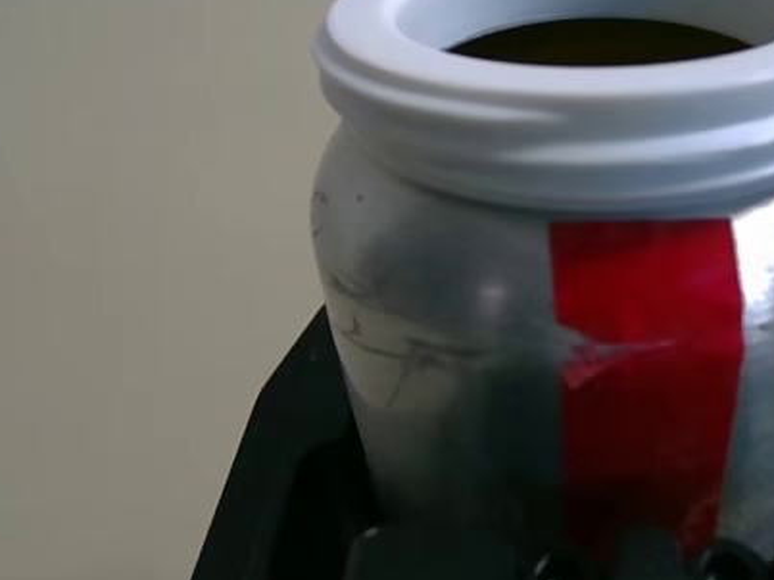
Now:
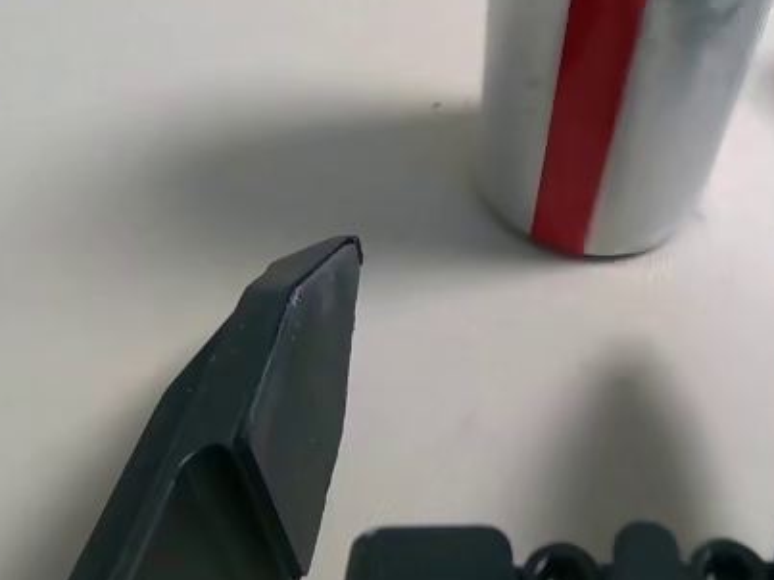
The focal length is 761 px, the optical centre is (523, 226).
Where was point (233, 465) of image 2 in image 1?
on the gripper
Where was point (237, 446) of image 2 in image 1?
on the gripper
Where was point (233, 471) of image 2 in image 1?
on the gripper
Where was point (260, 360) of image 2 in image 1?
on the gripper
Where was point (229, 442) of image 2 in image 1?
on the gripper
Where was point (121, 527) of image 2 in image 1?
on the gripper
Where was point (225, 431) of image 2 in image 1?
on the gripper
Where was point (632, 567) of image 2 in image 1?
on the gripper
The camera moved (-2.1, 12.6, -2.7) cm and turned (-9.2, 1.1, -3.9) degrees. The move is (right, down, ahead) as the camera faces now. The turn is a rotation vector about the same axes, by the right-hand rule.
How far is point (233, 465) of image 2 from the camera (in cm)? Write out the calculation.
Match in image 1: it moves with the camera, so can't triangulate
Estimated depth ≈ 7.6 cm
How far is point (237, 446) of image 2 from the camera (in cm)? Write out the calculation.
Match in image 1: it moves with the camera, so can't triangulate
Estimated depth ≈ 7.5 cm
